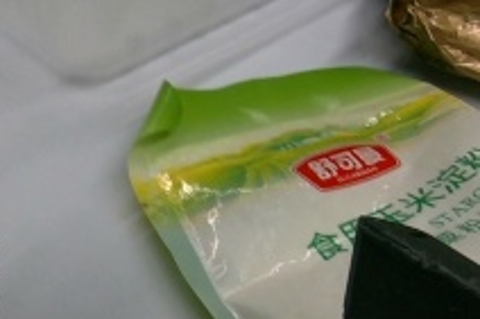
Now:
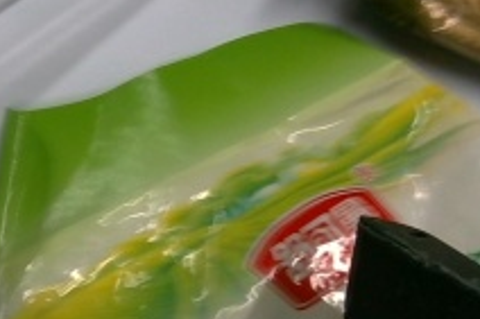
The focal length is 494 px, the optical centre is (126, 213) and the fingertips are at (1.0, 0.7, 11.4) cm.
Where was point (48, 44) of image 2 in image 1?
[187, 71]
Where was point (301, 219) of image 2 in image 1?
[331, 153]
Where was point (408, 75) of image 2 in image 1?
[428, 87]
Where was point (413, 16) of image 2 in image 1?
[440, 58]
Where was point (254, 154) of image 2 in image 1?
[309, 124]
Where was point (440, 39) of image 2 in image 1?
[462, 72]
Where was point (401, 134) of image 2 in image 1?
[411, 118]
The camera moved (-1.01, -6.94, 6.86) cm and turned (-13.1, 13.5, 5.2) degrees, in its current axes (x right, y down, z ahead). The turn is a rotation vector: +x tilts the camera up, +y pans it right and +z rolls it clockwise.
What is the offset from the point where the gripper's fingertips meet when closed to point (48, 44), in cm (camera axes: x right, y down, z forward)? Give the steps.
Match in image 1: (187, 71)
Lens distortion: small
With the camera's turn undone = (187, 71) rotated by (13.1, -13.5, -5.2) degrees = (50, -63)
Shift in y = -63 - 44 = -107 px
Pixels from centre = -63 - 213 = -276 px
Depth = (focal length * move down - pixels from centre * move ahead) / shift = (494 * (-6.94) - (-276) * 6.86) / (-107) = (-3428.36 - (-1893.36)) / (-107) = -1535 / (-107) = 14.3 cm
Right of the camera = (x - centre x) * depth / focal length = (48 - 126) * 14.3 / 494 = -2.3 cm
Down from the camera = (y - centre y) * depth / focal length = (44 - 213) * 14.3 / 494 = -4.9 cm
From the fingertips = (right, down, depth) - fingertips = (-2.3, -4.9, 14.3) - (1.0, 0.7, 11.4) = (-3.3, -5.6, 2.9) cm
Between the fingers? no
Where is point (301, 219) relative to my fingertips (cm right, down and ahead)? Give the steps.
Match in image 1: (331, 153)
Lens distortion: small
With the camera's turn undone = (331, 153) rotated by (13.1, -13.5, -5.2) degrees = (201, 27)
Shift in y = 27 - 219 = -192 px
Pixels from centre = 27 - 213 = -186 px
Depth = (focal length * move down - pixels from centre * move ahead) / shift = (494 * (-6.94) - (-186) * 6.86) / (-192) = (-3428.36 - (-1275.96)) / (-192) = -2152.4 / (-192) = 11.2 cm
Right of the camera = (x - centre x) * depth / focal length = (301 - 126) * 11.2 / 494 = 4.0 cm
Down from the camera = (y - centre y) * depth / focal length = (219 - 213) * 11.2 / 494 = 0.1 cm
From the fingertips = (right, down, depth) - fingertips = (4.0, 0.1, 11.2) - (1.0, 0.7, 11.4) = (3.0, -0.6, -0.2) cm
Between the fingers? maybe
